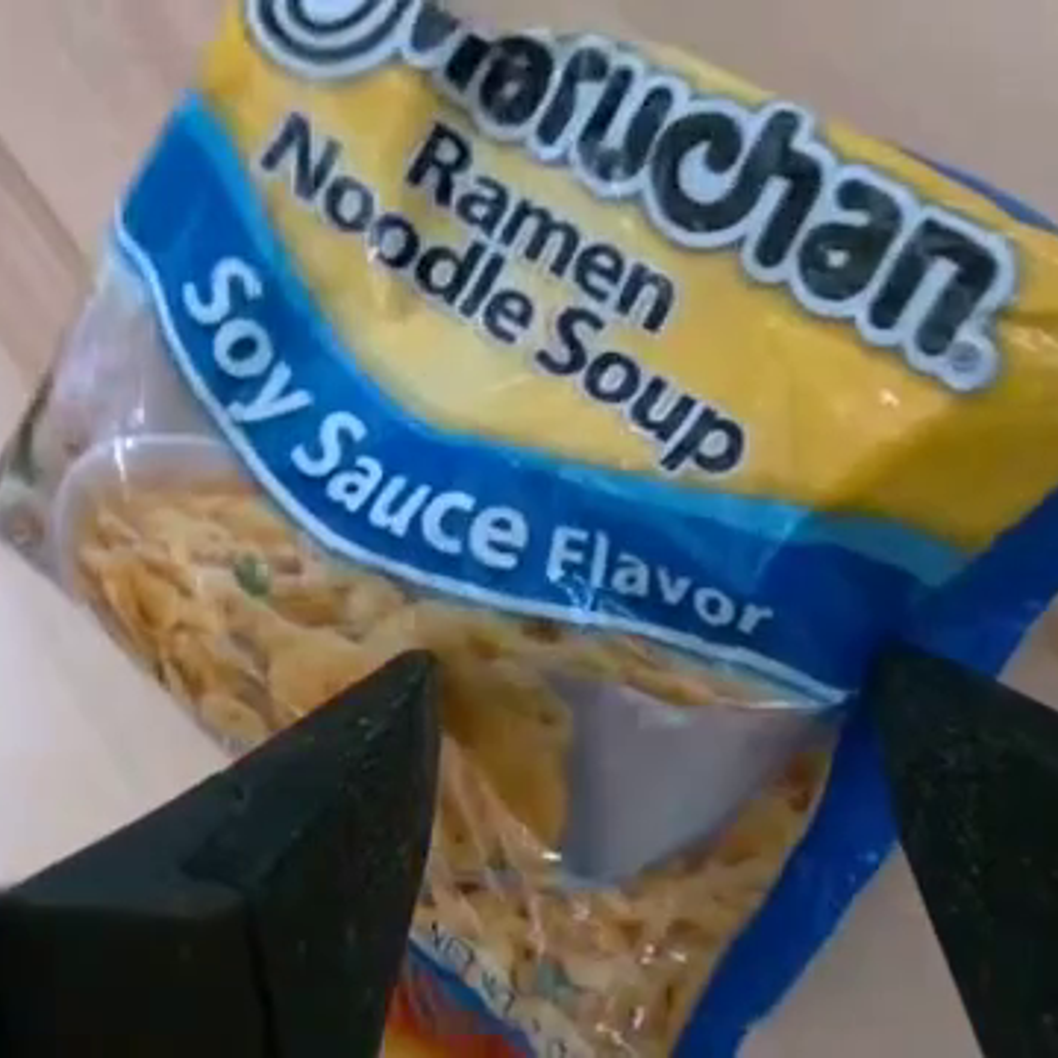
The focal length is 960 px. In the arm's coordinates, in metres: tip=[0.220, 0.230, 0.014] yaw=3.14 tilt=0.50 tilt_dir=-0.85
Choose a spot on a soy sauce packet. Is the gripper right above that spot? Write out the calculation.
Soy sauce packet: pixel (603, 559)
Where the gripper would land: (667, 692)
Error right in the image ≈ -0.003 m
Error up in the image ≈ 0.015 m
Image right, in the arm's axes = (cos(yaw), sin(yaw)) = (cos(3.14), sin(3.14)) = (-1.000, 0.002)
Image up, in the arm's axes = (-sin(yaw), cos(yaw)) = (-0.002, -1.000)
Move = error right · image right + error up · image up = -0.003 · (-1.000, 0.002) + 0.015 · (-0.002, -1.000) = (0.003, -0.015) m
New position = tip + move = (0.220, 0.230) + (0.003, -0.015) = (0.223, 0.215) m
Length of the move = √(0.003² + (-0.015)²) = 0.015 m
Lined up (within 0.02 m)? 0.015 < 0.02, so yes
